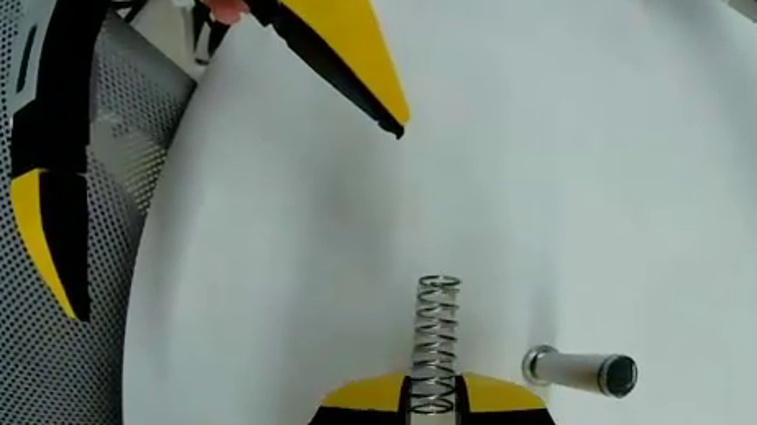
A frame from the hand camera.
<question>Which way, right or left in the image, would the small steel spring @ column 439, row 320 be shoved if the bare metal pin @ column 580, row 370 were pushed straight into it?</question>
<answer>Left.</answer>
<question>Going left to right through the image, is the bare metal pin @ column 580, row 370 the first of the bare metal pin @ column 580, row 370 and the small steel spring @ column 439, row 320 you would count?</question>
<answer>No.</answer>
